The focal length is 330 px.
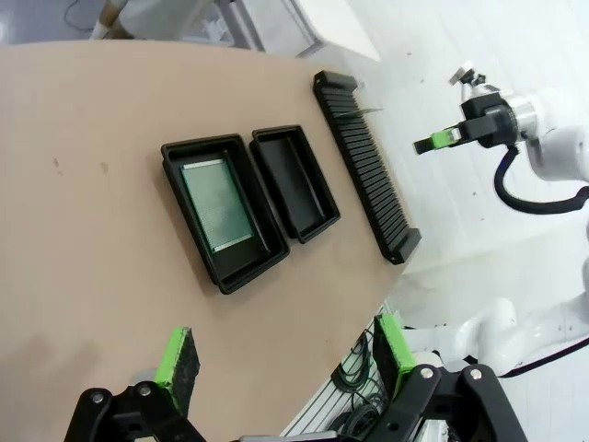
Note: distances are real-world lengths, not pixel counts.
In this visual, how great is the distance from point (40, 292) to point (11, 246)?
0.168 ft

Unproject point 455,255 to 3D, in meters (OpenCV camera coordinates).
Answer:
(0.950, 0.178, 1.799)

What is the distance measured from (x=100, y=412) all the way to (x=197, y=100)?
1.501ft

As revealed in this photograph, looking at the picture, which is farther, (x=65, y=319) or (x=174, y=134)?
(x=174, y=134)

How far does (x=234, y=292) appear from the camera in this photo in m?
0.418

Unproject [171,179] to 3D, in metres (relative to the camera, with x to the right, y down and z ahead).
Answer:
(-0.144, -0.054, 0.375)

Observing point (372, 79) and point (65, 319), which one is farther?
point (372, 79)

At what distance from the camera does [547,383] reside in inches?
59.84

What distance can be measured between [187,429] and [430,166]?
1906mm

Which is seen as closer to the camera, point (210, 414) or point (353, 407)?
point (210, 414)

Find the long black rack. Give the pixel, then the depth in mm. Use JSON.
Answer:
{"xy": [367, 166], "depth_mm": 784}

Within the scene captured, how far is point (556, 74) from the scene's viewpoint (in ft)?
3.919

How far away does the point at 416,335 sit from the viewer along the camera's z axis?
87.5 cm

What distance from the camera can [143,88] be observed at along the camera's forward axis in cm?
38.6

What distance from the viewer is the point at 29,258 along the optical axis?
0.788 ft

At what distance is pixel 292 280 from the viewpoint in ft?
1.661

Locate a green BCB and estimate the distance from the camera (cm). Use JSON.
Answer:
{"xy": [218, 205], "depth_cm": 43.6}

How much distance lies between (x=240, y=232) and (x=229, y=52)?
339mm

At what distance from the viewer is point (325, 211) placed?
23.77 inches
